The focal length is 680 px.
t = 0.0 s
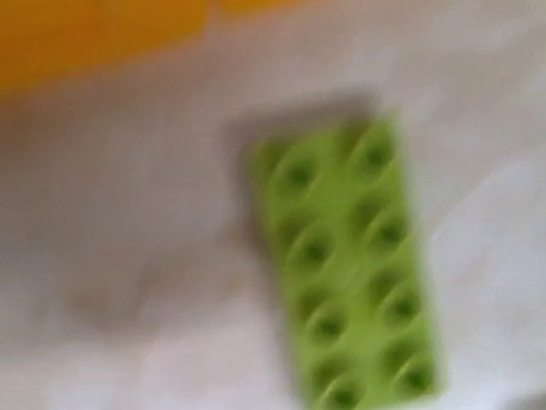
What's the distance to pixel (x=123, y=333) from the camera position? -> Relative to the camera, pixel (x=123, y=333) sits at a depth of 0.148 m.
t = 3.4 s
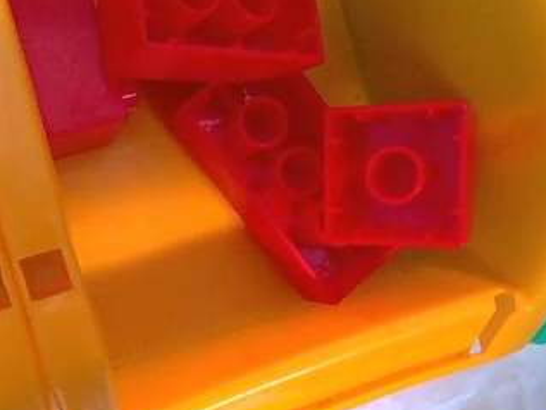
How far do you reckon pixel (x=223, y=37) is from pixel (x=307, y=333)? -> Going straight from pixel (x=223, y=37) to pixel (x=307, y=333) covers 0.072 m.
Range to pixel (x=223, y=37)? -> Relative to the camera, pixel (x=223, y=37) sits at a depth of 0.155 m.
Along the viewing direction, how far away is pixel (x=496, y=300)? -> Seen from the camera, pixel (x=496, y=300) lies at a depth of 0.169 m.
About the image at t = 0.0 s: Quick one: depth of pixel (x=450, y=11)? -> The camera is separated from pixel (x=450, y=11) by 0.156 m.
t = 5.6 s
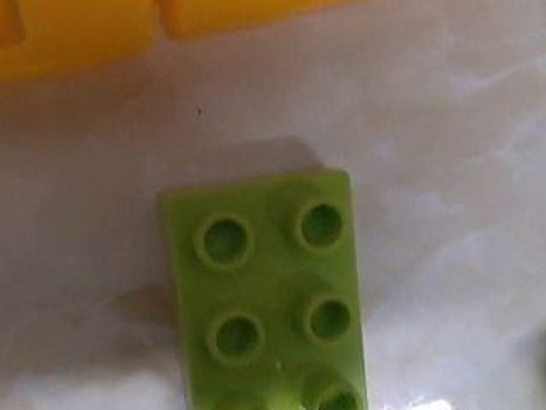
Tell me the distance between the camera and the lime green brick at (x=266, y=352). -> The estimated depth of the lime green brick at (x=266, y=352) from the camera is 0.114 m.
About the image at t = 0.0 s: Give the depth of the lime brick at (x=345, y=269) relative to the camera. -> The lime brick at (x=345, y=269) is at a depth of 0.145 m.
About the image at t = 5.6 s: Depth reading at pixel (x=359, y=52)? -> From the lens, pixel (x=359, y=52) is about 0.124 m away.
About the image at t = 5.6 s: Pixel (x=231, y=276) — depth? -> The z-distance from the camera to pixel (x=231, y=276) is 0.111 m.
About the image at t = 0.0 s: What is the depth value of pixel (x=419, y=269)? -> Seen from the camera, pixel (x=419, y=269) lies at a depth of 0.147 m.
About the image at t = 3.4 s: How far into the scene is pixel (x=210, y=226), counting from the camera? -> The picture puts pixel (x=210, y=226) at a depth of 0.190 m.
